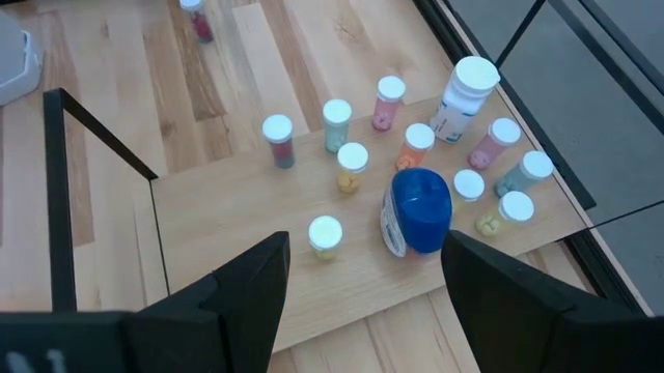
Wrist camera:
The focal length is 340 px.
- Which way could the wide white cap @ 277,124 slide in the image and risk hitting the wider blue bottle @ 416,211, right or left? Format: JSON
- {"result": "right"}
- From the camera's view, the wide white cap @ 277,124 is not on which side of the wider blue bottle @ 416,211: right or left? Format: JSON
- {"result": "right"}
